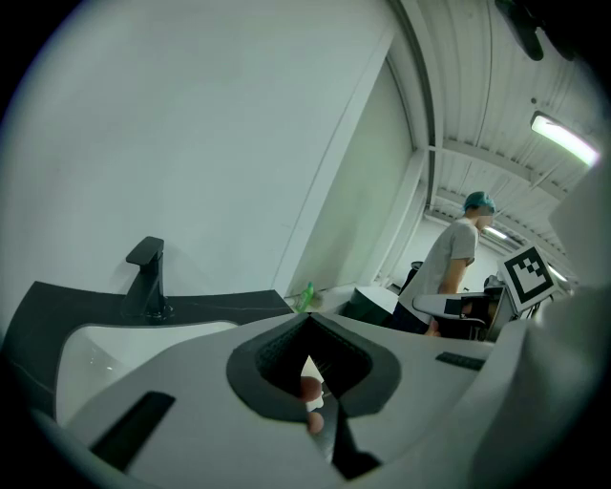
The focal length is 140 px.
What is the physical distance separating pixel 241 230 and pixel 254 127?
0.257 m

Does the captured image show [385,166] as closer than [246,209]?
No

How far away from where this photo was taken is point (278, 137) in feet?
1.024

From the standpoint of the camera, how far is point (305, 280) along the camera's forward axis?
3.463 ft

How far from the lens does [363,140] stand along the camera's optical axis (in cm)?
80.9

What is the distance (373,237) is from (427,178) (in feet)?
6.385

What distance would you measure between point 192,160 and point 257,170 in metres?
0.149

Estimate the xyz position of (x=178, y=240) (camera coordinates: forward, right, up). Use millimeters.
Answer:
(261, -291, 8)

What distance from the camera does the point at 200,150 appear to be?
0.720 feet

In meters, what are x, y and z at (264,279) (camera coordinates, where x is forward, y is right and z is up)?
(0.492, -0.149, -0.126)

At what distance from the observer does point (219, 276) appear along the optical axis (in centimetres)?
36.9

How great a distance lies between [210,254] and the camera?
33.0 cm

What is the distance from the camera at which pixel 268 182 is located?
1.170ft

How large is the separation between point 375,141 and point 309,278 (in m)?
1.173

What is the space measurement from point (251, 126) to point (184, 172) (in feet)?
0.576

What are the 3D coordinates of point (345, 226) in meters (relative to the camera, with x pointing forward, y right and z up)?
(1.107, 0.299, 0.134)

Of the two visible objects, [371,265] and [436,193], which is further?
[436,193]

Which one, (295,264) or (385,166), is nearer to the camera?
(295,264)

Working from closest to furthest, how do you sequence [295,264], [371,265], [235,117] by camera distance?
1. [235,117]
2. [295,264]
3. [371,265]

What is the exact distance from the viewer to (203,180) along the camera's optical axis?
0.251m

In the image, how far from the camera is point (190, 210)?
25.8 centimetres

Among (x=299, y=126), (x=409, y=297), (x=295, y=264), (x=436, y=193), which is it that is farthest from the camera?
(x=436, y=193)

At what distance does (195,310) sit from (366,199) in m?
1.290
